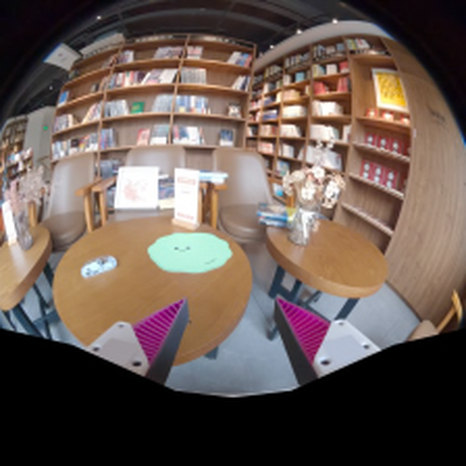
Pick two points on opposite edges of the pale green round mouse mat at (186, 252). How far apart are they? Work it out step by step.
Real size ≈ 25.3 cm
Endpoints: (148, 252), (231, 252)
Size in pixels = 231 - 148 = 83 px
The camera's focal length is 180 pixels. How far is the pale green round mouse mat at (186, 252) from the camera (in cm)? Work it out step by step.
Distance = focal length × real size / size in pixels = 180 × 25.3 / 83 = 54.9 cm
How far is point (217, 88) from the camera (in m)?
1.607
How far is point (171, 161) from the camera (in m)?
1.154
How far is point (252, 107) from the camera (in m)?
3.734
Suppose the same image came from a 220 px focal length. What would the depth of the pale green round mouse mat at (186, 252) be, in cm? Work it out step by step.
Distance = focal length × real size / size in pixels = 220 × 25.3 / 83 = 67.1 cm
